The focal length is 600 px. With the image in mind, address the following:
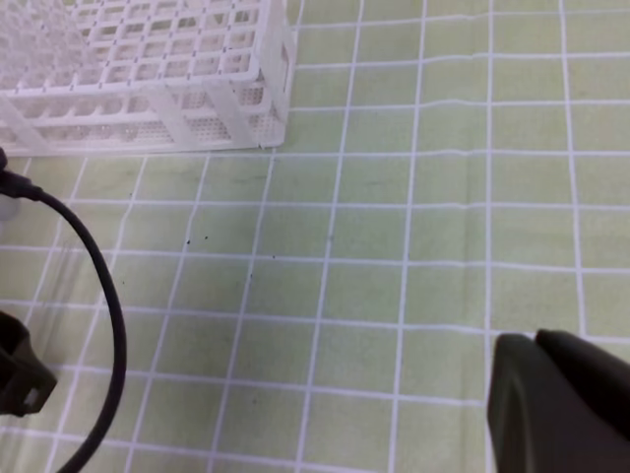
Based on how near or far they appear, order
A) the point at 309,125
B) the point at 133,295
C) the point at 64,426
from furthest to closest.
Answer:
the point at 309,125
the point at 133,295
the point at 64,426

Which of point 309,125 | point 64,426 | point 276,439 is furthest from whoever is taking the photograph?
point 309,125

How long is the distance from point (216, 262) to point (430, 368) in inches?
5.76

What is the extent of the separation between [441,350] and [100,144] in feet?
0.92

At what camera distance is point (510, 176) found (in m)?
0.36

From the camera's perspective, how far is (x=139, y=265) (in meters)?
0.39

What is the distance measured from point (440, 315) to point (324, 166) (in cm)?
12.7

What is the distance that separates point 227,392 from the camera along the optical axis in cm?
33.6

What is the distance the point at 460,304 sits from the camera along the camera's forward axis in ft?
1.09

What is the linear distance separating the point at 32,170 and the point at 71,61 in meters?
0.10

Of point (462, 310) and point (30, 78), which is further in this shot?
point (30, 78)

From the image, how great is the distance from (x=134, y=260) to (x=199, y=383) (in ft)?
0.32

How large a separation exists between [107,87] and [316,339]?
0.20 m

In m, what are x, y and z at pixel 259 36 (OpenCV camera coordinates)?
(-0.028, -0.132, 0.367)

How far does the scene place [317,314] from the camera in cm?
34.6

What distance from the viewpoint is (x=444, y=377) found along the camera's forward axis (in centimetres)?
31.5

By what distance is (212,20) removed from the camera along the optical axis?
38.7cm

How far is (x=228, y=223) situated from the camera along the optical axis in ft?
1.27

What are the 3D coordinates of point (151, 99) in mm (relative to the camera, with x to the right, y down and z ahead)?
(-97, -97, 379)

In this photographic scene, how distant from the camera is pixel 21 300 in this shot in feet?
1.29

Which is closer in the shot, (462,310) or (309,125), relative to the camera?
(462,310)

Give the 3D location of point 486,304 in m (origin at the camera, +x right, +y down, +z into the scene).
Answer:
(0.100, 0.028, 0.328)

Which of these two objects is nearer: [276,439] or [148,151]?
[276,439]
